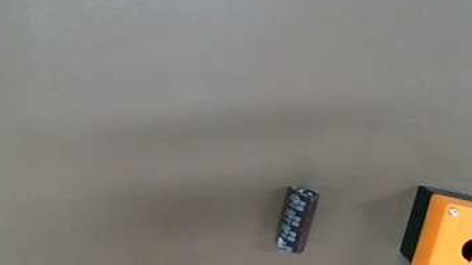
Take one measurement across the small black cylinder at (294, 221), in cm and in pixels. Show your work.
Actual size ≈ 6.3 cm
Edges: (287, 250), (304, 189)
Apparent size = √((304 - 287)² + (250 - 189)²) = 63 px
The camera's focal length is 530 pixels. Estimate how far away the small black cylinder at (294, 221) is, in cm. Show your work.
Depth = focal length · actual size / apparent size = 530 · 6.3 / 63 = 53.0 cm
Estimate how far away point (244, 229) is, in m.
0.550
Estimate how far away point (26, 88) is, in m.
0.531
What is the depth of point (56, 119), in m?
0.535
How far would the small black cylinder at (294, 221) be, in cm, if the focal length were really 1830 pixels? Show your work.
Depth = focal length · actual size / apparent size = 1830 · 6.3 / 63 = 183.0 cm
